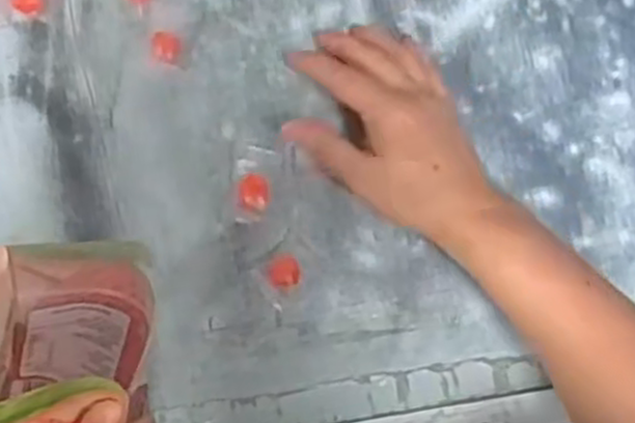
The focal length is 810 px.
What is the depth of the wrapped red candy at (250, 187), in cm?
54.8
